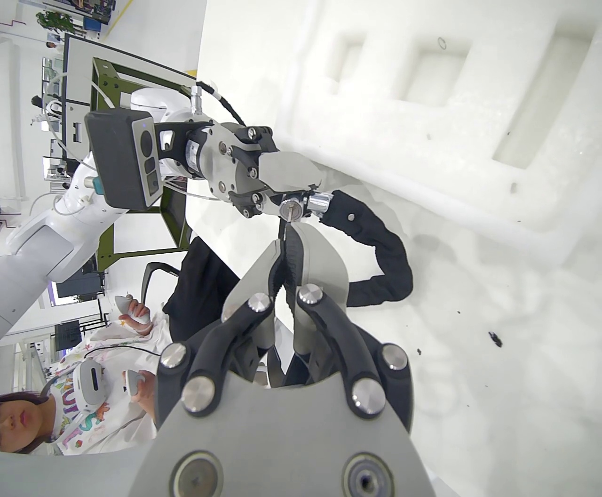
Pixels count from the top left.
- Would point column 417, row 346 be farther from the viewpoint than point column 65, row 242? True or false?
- False.
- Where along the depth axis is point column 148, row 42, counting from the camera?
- 90.5 inches.
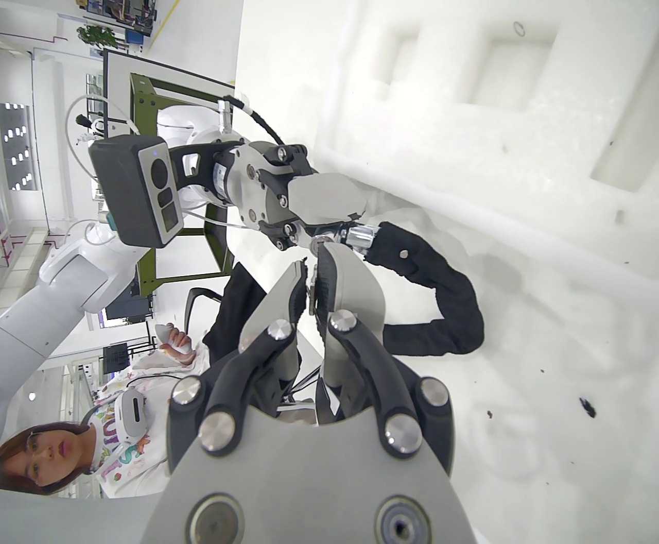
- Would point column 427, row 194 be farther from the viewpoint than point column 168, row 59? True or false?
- False.
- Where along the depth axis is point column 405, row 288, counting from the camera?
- 10.3 inches.
